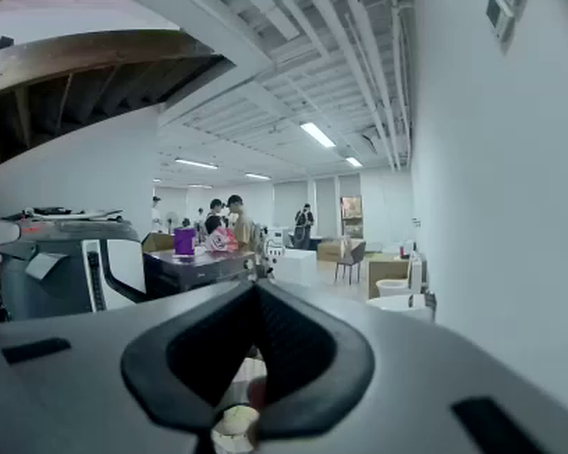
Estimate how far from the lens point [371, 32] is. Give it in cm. 93.4 centimetres
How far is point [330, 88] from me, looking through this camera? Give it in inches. 83.4 inches
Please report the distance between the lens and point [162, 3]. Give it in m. 0.634 metres
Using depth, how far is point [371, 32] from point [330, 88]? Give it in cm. 125.8 centimetres
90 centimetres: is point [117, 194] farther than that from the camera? yes
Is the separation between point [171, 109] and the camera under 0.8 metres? no
